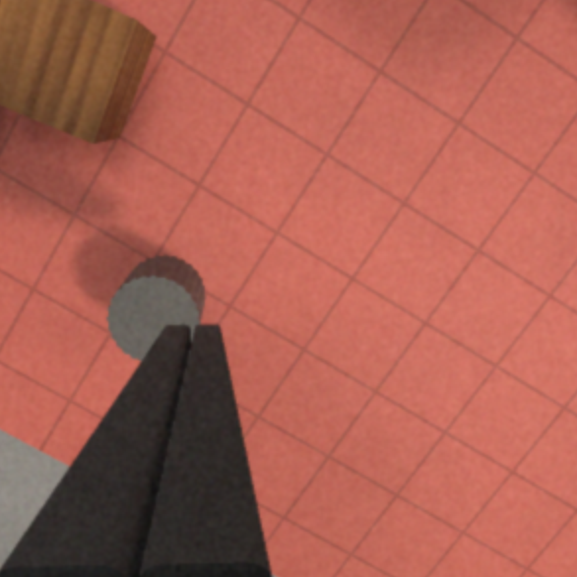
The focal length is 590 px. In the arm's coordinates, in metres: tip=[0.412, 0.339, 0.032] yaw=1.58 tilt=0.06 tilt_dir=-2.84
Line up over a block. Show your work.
Block: pixel (64, 58)
Going straight down, the gripper lands at: (208, 274)
Gap right in the image ≈ -0.034 m
Gap up in the image ≈ 0.067 m
Image right, in the arm's axes = (cos(yaw), sin(yaw)) = (cos(1.58), sin(1.58)) = (-0.009, 1.000)
Image up, in the arm's axes = (-sin(yaw), cos(yaw)) = (-1.000, -0.009)
Move = gap right × image right + gap up × image up = -0.034 × (-0.009, 1.000) + 0.067 × (-1.000, -0.009) = (-0.067, -0.035) m
Target = tip + move = (0.412, 0.339) + (-0.067, -0.035) = (0.345, 0.304) m
Distance to move = √((-0.067)² + (-0.035)²) = 0.076 m
Lined up to begin with (within 0.02 m)? 0.076 ≥ 0.02, so no
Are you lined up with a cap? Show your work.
Cap: pixel (154, 304)
Going straight down, the gripper lands at: (208, 274)
Gap right in the image ≈ -0.014 m
Gap up in the image ≈ -0.002 m
Image right, in the arm's axes = (cos(yaw), sin(yaw)) = (cos(1.58), sin(1.58)) = (-0.009, 1.000)
Image up, in the arm's axes = (-sin(yaw), cos(yaw)) = (-1.000, -0.009)
Move = gap right × image right + gap up × image up = -0.014 × (-0.009, 1.000) + (-0.002) × (-1.000, -0.009) = (0.002, -0.014) m
Target = tip + move = (0.412, 0.339) + (0.002, -0.014) = (0.414, 0.325) m
Distance to move = √(0.002² + (-0.014)²) = 0.014 m
Lined up (within 0.02 m)? 0.014 < 0.02, so yes
